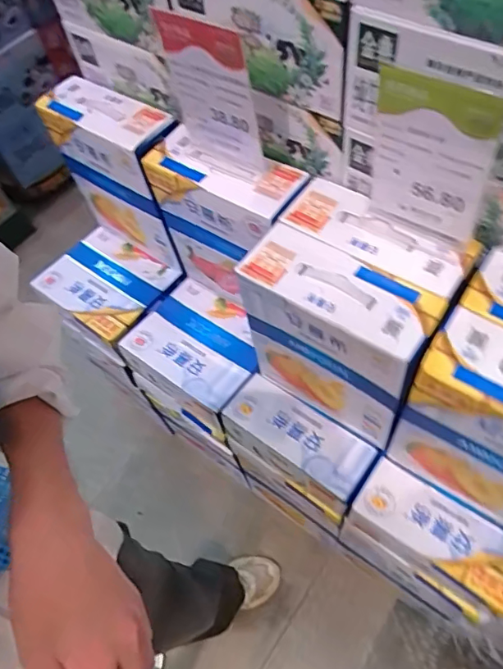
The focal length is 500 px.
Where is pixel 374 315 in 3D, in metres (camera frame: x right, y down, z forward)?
(0.156, -0.024, 0.624)

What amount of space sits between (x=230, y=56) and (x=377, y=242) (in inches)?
11.93

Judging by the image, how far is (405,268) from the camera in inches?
25.94

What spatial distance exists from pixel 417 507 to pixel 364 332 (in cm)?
36.8

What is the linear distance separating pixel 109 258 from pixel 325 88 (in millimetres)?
704

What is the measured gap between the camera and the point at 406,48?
54.4cm

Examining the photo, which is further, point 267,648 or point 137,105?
point 267,648

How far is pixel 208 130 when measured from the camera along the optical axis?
78.6 centimetres

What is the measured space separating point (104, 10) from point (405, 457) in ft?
2.857

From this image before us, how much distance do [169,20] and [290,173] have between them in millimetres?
260

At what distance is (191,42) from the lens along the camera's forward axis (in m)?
0.650

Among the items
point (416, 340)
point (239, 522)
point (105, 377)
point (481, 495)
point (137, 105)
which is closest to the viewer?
point (416, 340)

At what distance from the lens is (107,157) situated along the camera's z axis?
93.1 cm

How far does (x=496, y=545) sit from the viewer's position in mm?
757

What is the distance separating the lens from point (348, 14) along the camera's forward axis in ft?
1.860

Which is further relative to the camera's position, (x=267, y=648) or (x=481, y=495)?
(x=267, y=648)

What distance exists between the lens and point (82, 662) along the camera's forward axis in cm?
30.0

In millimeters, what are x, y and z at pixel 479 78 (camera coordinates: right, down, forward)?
(238, -267, 512)

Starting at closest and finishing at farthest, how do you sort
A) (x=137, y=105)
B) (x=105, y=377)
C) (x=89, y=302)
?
(x=137, y=105) → (x=89, y=302) → (x=105, y=377)

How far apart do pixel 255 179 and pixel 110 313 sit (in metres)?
0.481

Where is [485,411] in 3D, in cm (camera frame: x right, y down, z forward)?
(27.0, 9.0, 56.1)

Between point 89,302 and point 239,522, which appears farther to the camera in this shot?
point 239,522

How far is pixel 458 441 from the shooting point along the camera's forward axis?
659 mm
